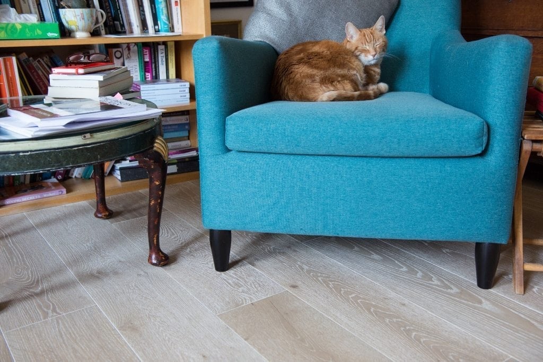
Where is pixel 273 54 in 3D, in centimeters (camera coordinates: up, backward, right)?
(47, -195, 1)

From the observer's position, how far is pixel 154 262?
5.36ft

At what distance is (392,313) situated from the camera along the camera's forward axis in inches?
54.3

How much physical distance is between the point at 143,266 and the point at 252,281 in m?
0.36

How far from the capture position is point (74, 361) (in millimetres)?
1191

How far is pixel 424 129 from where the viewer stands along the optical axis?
1357 mm

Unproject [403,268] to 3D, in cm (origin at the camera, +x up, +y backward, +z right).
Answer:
(-27, -162, 41)

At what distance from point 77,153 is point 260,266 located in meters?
0.69

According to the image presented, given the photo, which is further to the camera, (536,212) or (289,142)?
(536,212)

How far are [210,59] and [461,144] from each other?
70cm

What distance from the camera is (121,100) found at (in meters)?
1.46

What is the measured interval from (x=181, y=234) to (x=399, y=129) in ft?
2.94

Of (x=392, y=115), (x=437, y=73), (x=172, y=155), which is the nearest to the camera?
(x=392, y=115)

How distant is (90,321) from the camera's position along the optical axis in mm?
1351

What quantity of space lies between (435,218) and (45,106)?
108 cm

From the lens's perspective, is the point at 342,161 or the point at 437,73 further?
the point at 437,73

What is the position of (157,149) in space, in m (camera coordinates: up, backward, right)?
(0.09, -1.44, -0.31)

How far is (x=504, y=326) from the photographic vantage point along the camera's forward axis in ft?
4.31

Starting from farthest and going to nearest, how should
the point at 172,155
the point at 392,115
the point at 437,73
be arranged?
1. the point at 172,155
2. the point at 437,73
3. the point at 392,115

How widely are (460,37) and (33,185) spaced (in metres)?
1.78

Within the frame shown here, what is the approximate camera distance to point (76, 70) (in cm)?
157

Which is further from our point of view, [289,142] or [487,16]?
[487,16]

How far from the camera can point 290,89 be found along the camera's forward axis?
1.78m
